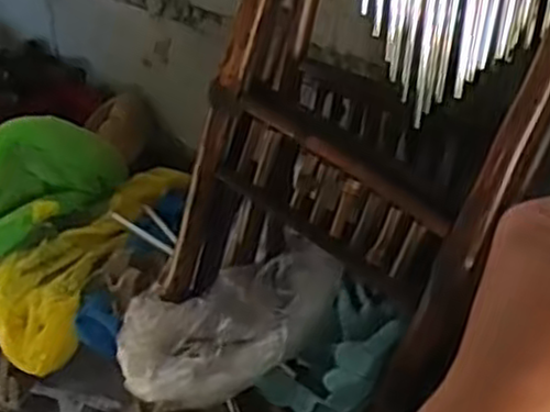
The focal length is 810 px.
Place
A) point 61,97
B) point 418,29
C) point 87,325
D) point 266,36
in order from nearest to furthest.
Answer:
point 418,29, point 266,36, point 87,325, point 61,97

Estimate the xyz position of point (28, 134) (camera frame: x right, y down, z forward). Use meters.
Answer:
(-0.318, -0.092, 1.027)

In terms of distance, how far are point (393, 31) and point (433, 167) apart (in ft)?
0.463

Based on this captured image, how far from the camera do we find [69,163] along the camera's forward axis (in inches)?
41.18

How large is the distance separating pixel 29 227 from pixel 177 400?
13.86 inches

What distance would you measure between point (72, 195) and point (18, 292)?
150 millimetres

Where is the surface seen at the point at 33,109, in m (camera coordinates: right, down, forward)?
(-0.353, -0.142, 1.168)

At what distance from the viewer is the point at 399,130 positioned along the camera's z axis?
0.776m

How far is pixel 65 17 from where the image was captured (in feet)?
3.989

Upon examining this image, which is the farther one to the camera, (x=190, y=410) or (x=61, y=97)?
(x=61, y=97)

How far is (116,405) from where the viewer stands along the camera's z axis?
1221 mm

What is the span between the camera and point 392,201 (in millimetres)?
686

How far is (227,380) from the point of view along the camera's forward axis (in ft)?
2.485

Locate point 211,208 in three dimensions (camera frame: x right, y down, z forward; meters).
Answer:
(-0.064, 0.002, 0.817)

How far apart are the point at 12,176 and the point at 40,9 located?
33.9 cm

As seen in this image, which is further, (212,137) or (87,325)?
(87,325)

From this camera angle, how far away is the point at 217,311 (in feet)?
2.627

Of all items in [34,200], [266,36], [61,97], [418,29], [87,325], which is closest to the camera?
[418,29]

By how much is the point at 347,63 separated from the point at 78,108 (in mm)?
483

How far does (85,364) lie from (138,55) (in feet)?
1.510

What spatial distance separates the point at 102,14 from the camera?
1.160m

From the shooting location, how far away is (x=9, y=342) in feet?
3.128
